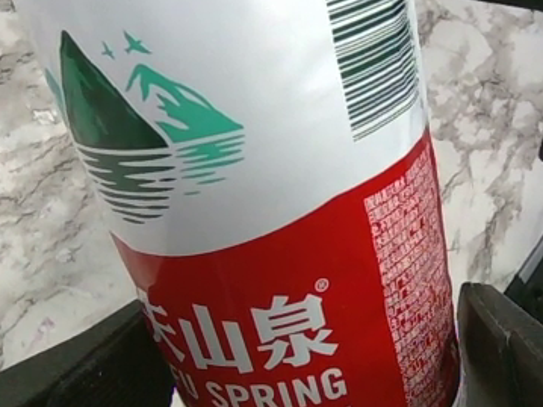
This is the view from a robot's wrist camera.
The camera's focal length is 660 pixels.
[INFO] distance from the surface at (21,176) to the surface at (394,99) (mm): 261
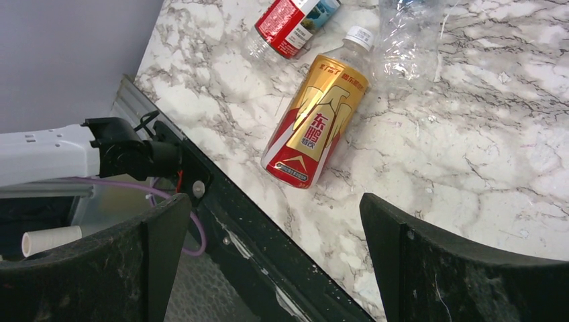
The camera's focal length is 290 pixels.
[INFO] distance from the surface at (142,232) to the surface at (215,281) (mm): 399
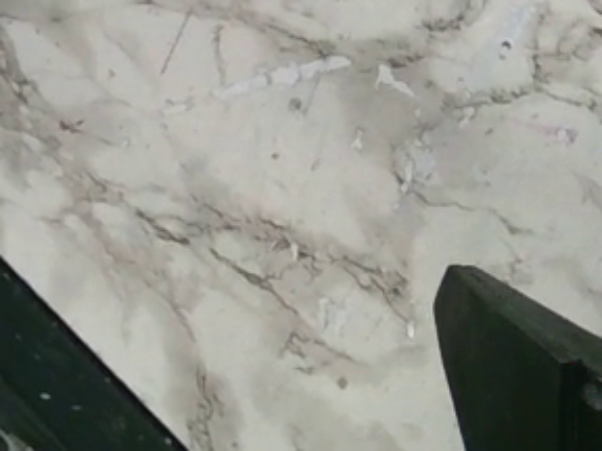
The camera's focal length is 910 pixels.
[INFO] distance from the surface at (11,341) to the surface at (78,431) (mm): 56
